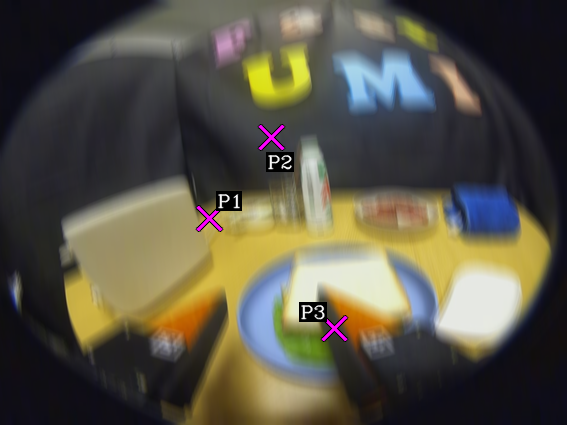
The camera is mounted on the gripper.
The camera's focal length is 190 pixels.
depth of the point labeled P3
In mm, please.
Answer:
96 mm.
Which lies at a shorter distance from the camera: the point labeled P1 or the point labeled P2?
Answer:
The point labeled P1.
